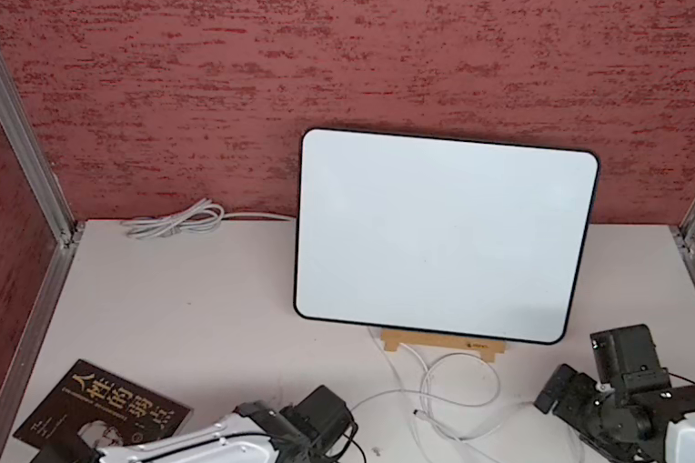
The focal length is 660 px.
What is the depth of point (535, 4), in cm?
93.2
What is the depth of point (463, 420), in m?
0.97
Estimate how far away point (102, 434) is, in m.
0.94
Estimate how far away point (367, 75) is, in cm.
102.2
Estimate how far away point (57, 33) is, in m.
0.98
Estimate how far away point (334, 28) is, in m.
0.96
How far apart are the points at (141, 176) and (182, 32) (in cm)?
30.8
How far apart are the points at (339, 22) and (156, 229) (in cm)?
49.6
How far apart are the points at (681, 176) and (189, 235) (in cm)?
90.0
